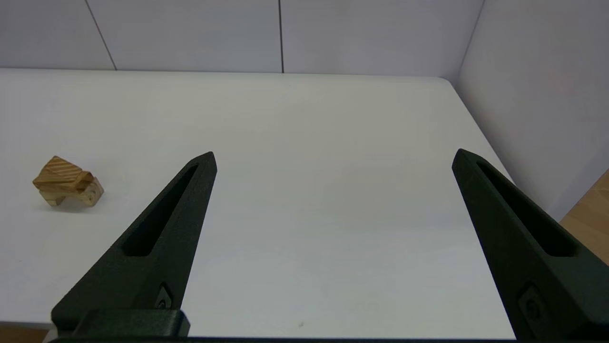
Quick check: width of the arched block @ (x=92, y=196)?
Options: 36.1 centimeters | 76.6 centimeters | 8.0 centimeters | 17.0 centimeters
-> 8.0 centimeters
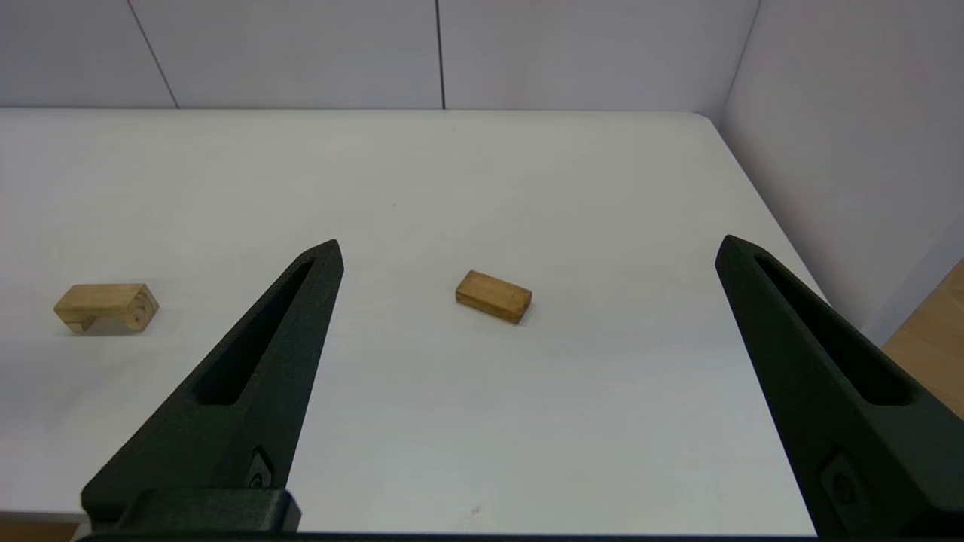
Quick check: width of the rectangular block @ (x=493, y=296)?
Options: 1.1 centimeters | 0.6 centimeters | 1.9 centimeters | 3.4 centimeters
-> 3.4 centimeters
